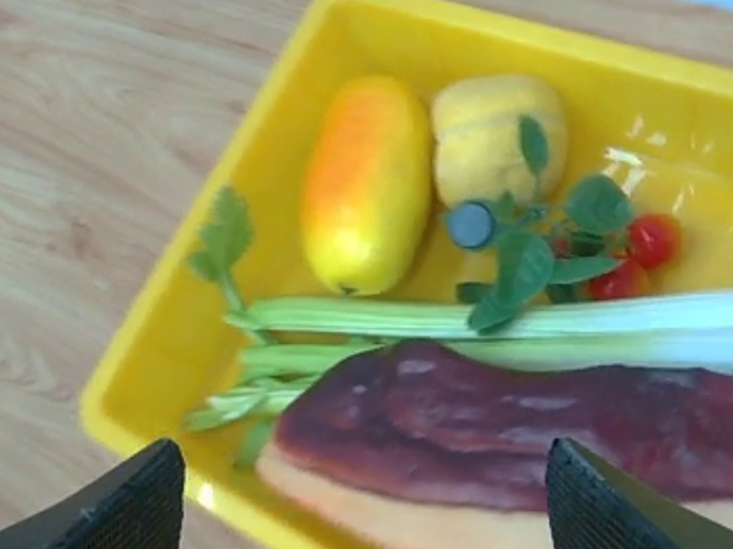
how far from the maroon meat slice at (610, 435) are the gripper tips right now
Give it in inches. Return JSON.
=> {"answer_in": 5.6}
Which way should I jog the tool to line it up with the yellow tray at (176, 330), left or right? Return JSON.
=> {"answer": "left"}
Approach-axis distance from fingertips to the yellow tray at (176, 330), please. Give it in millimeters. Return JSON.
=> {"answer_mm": 176}
